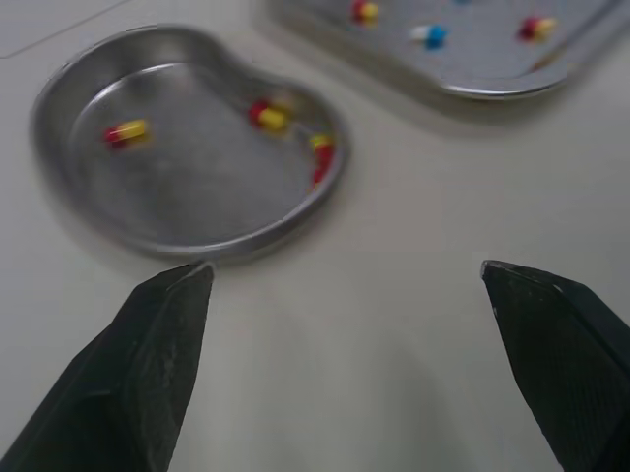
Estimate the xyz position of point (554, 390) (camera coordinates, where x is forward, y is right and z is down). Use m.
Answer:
(0.072, 0.045, 0.029)

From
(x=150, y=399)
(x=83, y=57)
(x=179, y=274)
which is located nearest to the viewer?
(x=150, y=399)

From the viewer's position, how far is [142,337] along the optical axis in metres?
0.062

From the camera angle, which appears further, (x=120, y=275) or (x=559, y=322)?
(x=120, y=275)

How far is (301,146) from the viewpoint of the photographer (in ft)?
0.681

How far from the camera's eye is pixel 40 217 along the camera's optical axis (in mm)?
198

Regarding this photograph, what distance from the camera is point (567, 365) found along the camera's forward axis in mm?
69

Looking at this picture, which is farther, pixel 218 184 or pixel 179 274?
pixel 218 184

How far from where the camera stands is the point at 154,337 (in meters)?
0.064

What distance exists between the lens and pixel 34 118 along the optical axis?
0.651ft

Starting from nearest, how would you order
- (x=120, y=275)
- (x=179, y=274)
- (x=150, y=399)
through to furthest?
1. (x=150, y=399)
2. (x=179, y=274)
3. (x=120, y=275)

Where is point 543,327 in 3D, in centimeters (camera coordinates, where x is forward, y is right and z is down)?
(7.6, 4.5, 1.8)

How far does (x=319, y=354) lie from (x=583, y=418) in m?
0.092

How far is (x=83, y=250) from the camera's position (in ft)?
0.603

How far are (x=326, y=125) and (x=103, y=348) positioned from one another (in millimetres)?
169

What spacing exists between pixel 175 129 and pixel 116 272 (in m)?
0.090

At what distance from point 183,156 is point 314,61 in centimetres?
10.3

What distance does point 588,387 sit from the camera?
0.064 meters

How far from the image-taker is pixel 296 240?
0.581 feet

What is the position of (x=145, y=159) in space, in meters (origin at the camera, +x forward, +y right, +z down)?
(0.210, -0.091, -0.041)

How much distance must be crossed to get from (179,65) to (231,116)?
2.35 inches

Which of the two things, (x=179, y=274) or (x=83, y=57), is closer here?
(x=179, y=274)
